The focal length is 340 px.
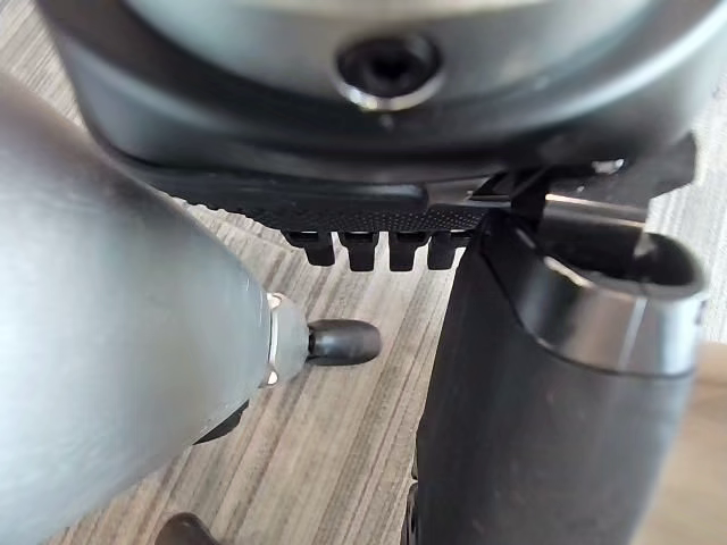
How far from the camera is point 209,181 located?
0.202ft

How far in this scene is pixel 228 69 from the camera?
44 mm

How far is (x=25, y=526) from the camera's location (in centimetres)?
7.4

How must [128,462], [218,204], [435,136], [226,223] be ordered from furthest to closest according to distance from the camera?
[226,223] > [128,462] > [218,204] > [435,136]

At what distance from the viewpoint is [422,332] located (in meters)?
0.55

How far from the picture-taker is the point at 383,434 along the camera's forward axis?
0.54 m

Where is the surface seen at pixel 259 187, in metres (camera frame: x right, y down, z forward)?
(-0.022, -0.019, 0.063)

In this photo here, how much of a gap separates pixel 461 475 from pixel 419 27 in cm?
6.8

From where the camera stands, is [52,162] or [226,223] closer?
[52,162]

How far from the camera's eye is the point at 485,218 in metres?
0.07

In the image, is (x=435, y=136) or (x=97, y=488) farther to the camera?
(x=97, y=488)

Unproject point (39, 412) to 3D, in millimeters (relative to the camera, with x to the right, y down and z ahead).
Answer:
(-73, 26, 72)

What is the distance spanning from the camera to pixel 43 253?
0.07 metres

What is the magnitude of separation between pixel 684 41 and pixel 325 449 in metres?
0.57

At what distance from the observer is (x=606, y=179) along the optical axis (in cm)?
5.0

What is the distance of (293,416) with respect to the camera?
525mm

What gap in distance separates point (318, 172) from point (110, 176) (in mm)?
70

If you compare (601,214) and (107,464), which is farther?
(107,464)

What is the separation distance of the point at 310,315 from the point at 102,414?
0.45 meters

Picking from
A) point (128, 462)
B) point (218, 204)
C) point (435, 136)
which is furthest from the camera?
point (128, 462)

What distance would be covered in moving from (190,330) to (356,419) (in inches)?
18.06

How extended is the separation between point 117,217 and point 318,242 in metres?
0.06

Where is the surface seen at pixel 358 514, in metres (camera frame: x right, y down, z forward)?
(-0.031, 0.346, 0.525)
